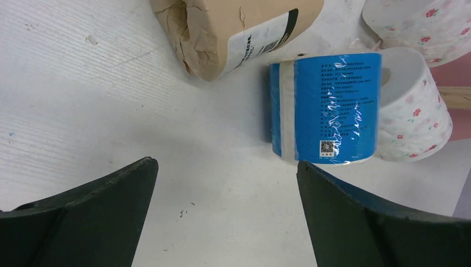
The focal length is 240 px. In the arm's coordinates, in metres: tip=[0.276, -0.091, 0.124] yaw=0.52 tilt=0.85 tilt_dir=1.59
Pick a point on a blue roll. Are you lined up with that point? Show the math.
Blue roll: pixel (327, 108)
Where the gripper would land if lowered straight down: (175, 135)
Error right in the image ≈ 0.111 m
Error up in the image ≈ 0.031 m
Image right, in the arm's axes = (cos(yaw), sin(yaw)) = (cos(0.52), sin(0.52)) = (0.868, 0.497)
Image up, in the arm's axes = (-sin(yaw), cos(yaw)) = (-0.497, 0.868)
Move = error right * image right + error up * image up = 0.111 * (0.868, 0.497) + 0.031 * (-0.497, 0.868) = (0.081, 0.082) m
Goal = tip + move = (0.276, -0.091) + (0.081, 0.082) = (0.357, -0.009) m
Distance to move = sqrt(0.081^2 + 0.082^2) = 0.115 m
Lined up (within 0.02 m)? 0.115 >= 0.02, so no
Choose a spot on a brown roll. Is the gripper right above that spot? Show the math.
Brown roll: pixel (238, 28)
Where the gripper would land if lowered straight down: (175, 135)
Error right in the image ≈ 0.021 m
Error up in the image ≈ 0.087 m
Image right, in the arm's axes = (cos(yaw), sin(yaw)) = (cos(0.52), sin(0.52)) = (0.868, 0.497)
Image up, in the arm's axes = (-sin(yaw), cos(yaw)) = (-0.497, 0.868)
Move = error right * image right + error up * image up = 0.021 * (0.868, 0.497) + 0.087 * (-0.497, 0.868) = (-0.025, 0.086) m
Goal = tip + move = (0.276, -0.091) + (-0.025, 0.086) = (0.251, -0.005) m
Distance to move = sqrt((-0.025)^2 + 0.086^2) = 0.090 m
Lined up (within 0.02 m)? 0.090 >= 0.02, so no
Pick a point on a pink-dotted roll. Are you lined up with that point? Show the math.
Pink-dotted roll: pixel (414, 110)
Where the gripper would land if lowered straight down: (175, 135)
Error right in the image ≈ 0.247 m
Error up in the image ≈ 0.025 m
Image right, in the arm's axes = (cos(yaw), sin(yaw)) = (cos(0.52), sin(0.52)) = (0.868, 0.497)
Image up, in the arm's axes = (-sin(yaw), cos(yaw)) = (-0.497, 0.868)
Move = error right * image right + error up * image up = 0.247 * (0.868, 0.497) + 0.025 * (-0.497, 0.868) = (0.202, 0.144) m
Goal = tip + move = (0.276, -0.091) + (0.202, 0.144) = (0.478, 0.053) m
Distance to move = sqrt(0.202^2 + 0.144^2) = 0.248 m
Lined up (within 0.02 m)? 0.248 >= 0.02, so no
